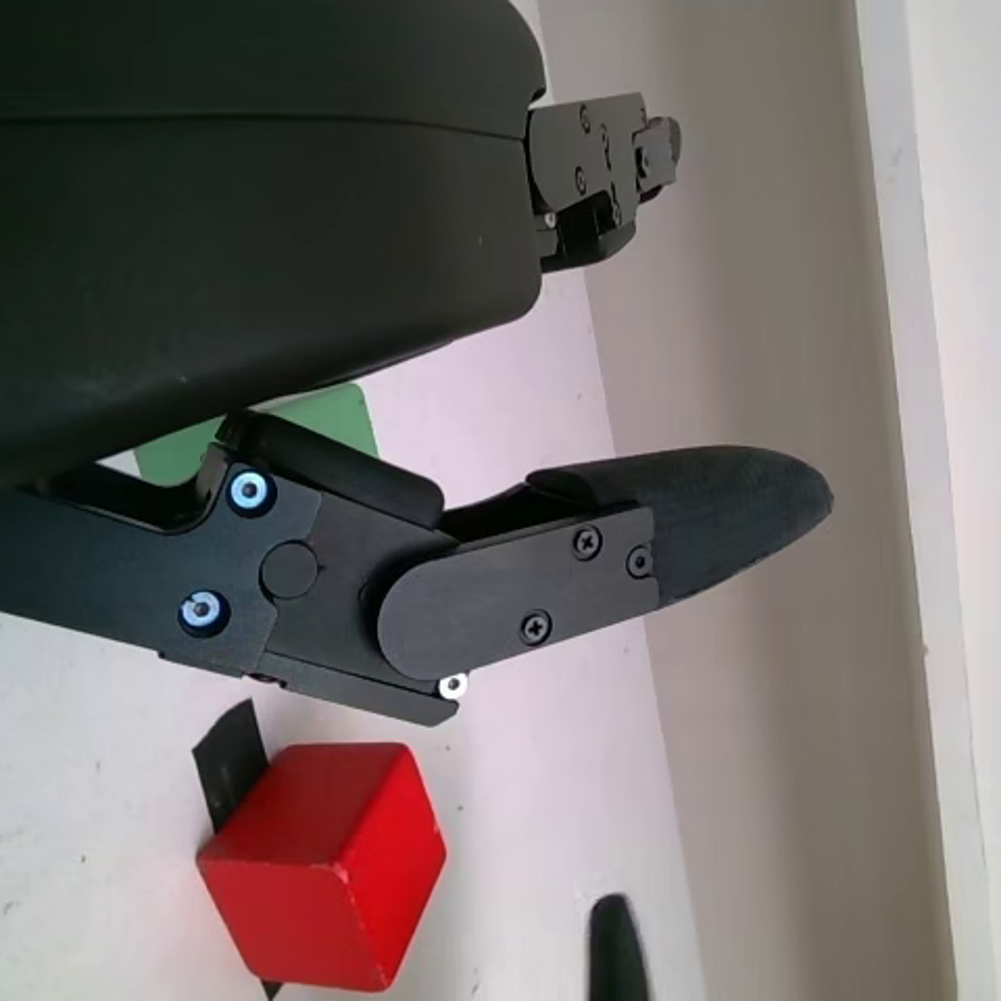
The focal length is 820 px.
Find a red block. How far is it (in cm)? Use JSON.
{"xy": [322, 870], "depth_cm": 20.8}
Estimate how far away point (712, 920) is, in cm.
83.0
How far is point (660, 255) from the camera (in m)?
0.653
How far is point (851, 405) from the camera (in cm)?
63.9
